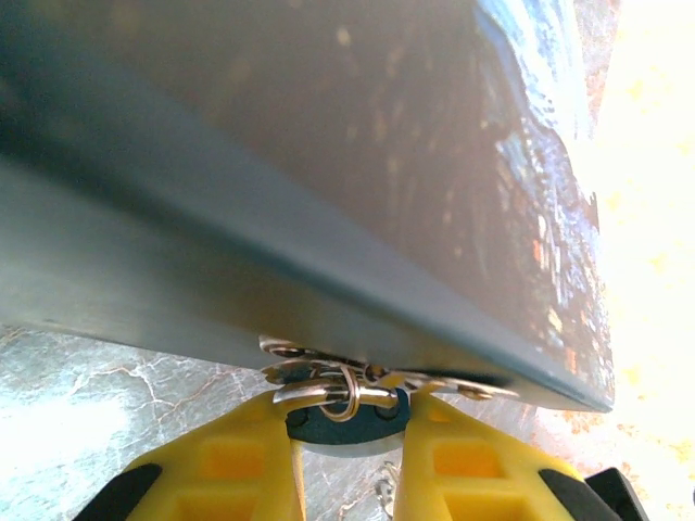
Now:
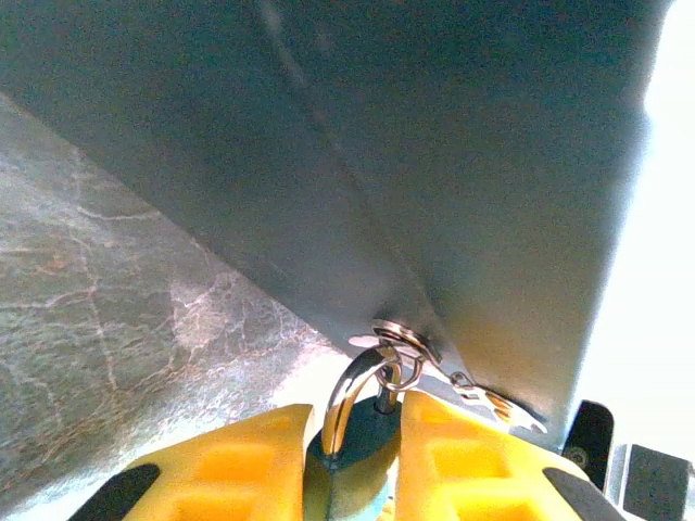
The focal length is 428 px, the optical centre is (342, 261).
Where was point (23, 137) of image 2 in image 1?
out of view
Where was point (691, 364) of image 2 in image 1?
out of view
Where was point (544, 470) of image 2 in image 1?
on the gripper
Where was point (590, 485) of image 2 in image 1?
on the gripper
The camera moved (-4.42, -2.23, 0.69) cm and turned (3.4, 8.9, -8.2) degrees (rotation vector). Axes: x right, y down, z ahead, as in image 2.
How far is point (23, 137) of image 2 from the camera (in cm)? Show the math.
Same point in image 1: out of view, so can't triangulate
Estimated depth ≈ 6.0 cm
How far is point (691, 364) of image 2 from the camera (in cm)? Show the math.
Same point in image 1: out of view, so can't triangulate
Estimated depth ≈ 51.0 cm
